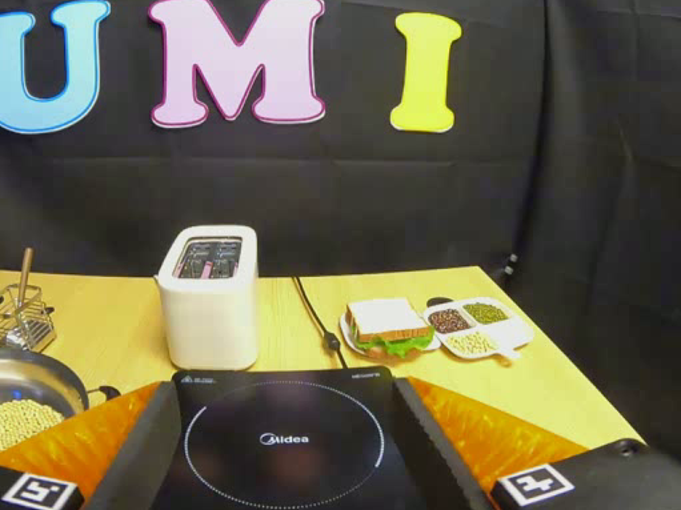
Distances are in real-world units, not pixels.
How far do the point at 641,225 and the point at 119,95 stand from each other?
119.0 centimetres

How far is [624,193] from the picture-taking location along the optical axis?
827mm

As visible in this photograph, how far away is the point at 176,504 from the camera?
1.010 feet

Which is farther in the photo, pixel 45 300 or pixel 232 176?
pixel 232 176

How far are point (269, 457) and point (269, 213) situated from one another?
0.68 m

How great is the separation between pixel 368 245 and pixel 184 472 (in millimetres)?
792

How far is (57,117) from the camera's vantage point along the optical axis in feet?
2.36

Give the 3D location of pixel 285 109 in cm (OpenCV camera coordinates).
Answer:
(-11.3, -35.1, 86.9)

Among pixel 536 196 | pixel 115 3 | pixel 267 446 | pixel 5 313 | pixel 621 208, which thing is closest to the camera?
pixel 267 446

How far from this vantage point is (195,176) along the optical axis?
87.8 centimetres

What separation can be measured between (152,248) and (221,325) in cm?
48.2

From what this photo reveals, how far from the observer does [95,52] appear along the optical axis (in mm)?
686

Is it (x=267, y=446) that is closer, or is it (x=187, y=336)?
(x=267, y=446)

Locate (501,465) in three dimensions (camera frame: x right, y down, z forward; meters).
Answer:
(0.045, 0.066, 0.098)

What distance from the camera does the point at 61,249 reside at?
85.8 centimetres

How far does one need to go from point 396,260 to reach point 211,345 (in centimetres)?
64.4

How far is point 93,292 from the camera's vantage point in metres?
0.75

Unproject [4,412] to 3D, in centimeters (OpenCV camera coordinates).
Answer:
(-42.3, 26.2, 40.2)

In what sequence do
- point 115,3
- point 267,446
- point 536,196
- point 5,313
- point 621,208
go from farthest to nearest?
point 536,196 → point 621,208 → point 115,3 → point 5,313 → point 267,446

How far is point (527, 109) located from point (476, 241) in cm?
42.4

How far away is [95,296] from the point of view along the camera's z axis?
73.8 centimetres

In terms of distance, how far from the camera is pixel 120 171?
82.3 centimetres

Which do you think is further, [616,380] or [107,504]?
[616,380]
